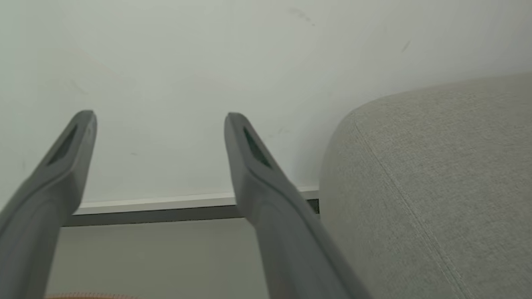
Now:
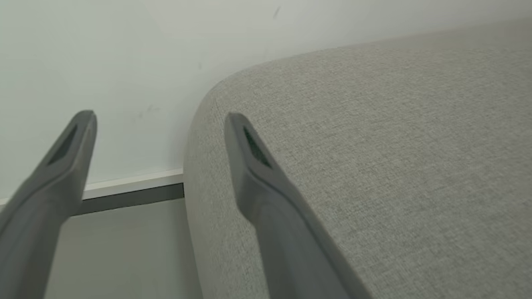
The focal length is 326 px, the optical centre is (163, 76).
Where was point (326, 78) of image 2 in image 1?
[461, 109]
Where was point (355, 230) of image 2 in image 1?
[488, 221]
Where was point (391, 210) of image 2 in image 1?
[519, 208]
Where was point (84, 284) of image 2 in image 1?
[224, 278]
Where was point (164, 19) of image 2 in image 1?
[300, 55]
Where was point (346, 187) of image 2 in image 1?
[481, 192]
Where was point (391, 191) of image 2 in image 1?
[520, 196]
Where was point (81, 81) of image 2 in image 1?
[225, 105]
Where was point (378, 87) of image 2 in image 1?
[511, 117]
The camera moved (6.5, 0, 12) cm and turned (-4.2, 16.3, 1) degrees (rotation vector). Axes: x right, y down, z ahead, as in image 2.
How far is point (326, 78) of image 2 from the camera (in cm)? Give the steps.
Same point in image 1: (461, 109)
Lens distortion: too large to triangulate
Estimated depth ≈ 29.5 cm
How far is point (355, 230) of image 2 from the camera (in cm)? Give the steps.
Same point in image 1: (488, 221)
Lens distortion: too large to triangulate
Estimated depth ≈ 17.6 cm
